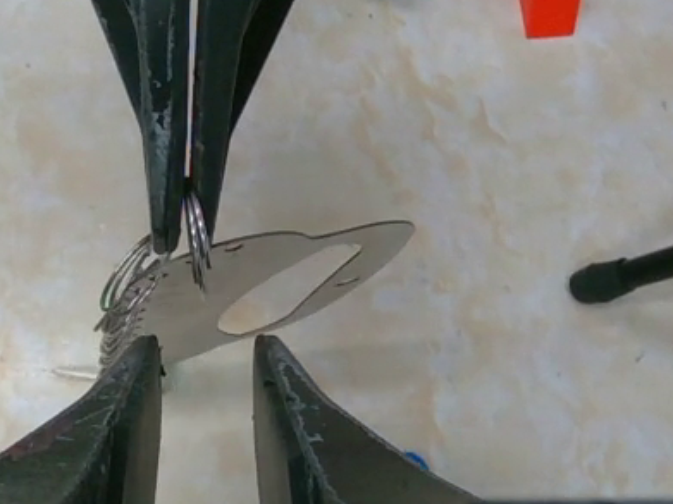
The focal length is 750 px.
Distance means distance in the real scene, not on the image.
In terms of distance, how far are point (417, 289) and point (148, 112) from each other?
24.7 cm

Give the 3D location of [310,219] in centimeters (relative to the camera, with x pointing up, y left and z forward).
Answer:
(1.6, 1.4, 36.3)

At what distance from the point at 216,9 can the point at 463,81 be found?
0.925 ft

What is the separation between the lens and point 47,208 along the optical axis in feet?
1.132

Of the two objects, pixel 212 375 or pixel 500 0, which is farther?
pixel 500 0

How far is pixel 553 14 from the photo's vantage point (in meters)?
0.397

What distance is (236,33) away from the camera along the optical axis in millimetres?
127

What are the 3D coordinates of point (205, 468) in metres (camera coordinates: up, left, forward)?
(-0.097, 0.059, 0.328)

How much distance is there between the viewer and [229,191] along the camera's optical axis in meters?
0.359

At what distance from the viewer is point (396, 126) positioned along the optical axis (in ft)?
1.244

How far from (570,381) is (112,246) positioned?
223mm

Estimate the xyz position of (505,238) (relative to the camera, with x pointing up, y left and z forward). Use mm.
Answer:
(7, -79, 374)

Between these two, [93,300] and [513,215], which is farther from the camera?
[513,215]

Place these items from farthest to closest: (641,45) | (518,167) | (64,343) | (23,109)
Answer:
1. (641,45)
2. (518,167)
3. (23,109)
4. (64,343)

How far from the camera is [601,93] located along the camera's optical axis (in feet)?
1.309

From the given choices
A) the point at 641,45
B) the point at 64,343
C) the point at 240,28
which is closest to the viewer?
the point at 240,28

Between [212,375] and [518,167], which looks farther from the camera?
[518,167]

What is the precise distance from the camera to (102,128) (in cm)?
35.8

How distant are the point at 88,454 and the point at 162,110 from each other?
2.61 inches

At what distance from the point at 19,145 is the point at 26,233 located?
0.045 metres

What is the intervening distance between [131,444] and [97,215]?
0.271 metres

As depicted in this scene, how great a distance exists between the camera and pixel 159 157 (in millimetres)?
130

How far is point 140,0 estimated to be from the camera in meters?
0.122
